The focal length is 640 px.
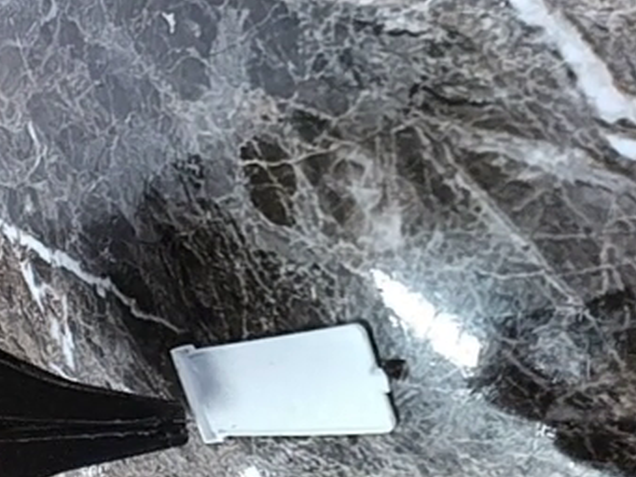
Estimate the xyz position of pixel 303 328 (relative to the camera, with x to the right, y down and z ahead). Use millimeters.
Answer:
(-3, 19, 136)

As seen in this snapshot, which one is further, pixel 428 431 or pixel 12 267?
pixel 12 267

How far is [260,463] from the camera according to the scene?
0.157 m

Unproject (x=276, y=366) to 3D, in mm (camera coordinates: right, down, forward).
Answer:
(-9, 29, 142)

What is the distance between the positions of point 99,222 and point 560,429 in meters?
0.135

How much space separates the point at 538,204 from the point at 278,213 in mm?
56

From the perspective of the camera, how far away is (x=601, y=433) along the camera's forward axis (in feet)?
0.324

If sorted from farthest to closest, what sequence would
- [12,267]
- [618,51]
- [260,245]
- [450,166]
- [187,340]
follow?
[12,267] > [187,340] > [260,245] > [450,166] > [618,51]

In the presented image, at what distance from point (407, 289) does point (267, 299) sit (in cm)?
3.7

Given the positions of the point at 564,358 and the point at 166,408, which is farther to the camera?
the point at 166,408

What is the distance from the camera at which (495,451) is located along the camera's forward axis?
0.113 meters

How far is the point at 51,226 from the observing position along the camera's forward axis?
7.84 inches

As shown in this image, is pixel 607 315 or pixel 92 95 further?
pixel 92 95

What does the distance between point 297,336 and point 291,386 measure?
0.013 m

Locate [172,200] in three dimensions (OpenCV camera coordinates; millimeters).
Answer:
(-36, -9, 155)

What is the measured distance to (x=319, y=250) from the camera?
12.8 centimetres

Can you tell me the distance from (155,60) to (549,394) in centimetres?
11.6

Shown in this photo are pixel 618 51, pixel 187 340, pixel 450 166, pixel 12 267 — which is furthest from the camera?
pixel 12 267

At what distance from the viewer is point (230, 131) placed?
138mm

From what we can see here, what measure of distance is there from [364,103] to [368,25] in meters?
0.014

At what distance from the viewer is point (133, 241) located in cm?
16.9

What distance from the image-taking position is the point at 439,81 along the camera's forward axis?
0.104 meters

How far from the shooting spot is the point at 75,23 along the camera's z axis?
170 millimetres
